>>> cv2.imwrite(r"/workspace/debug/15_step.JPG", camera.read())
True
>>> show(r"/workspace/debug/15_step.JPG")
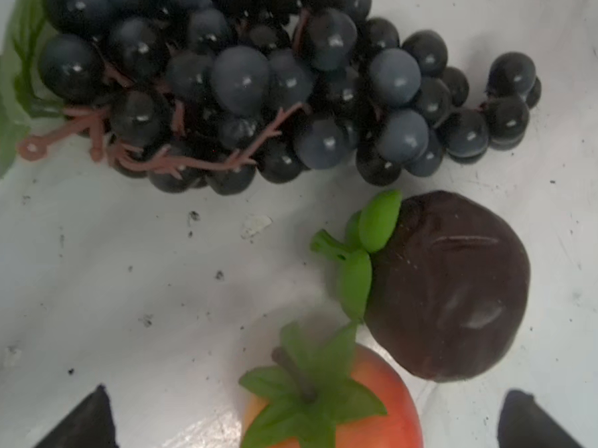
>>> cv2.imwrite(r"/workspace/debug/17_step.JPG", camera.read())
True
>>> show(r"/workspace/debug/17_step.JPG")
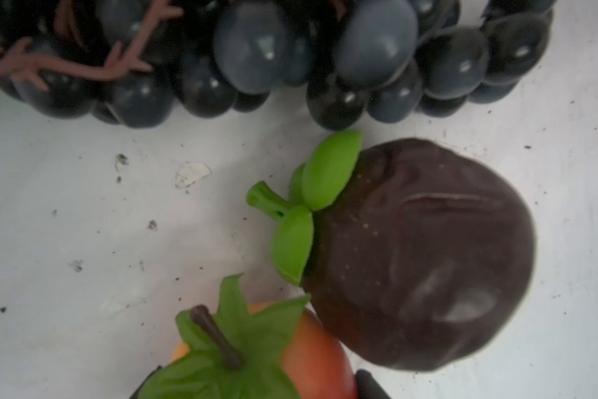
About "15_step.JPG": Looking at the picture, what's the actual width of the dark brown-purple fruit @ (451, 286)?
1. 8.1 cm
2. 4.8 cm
2.
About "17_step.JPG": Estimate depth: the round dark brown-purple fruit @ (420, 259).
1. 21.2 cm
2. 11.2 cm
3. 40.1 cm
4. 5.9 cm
4.
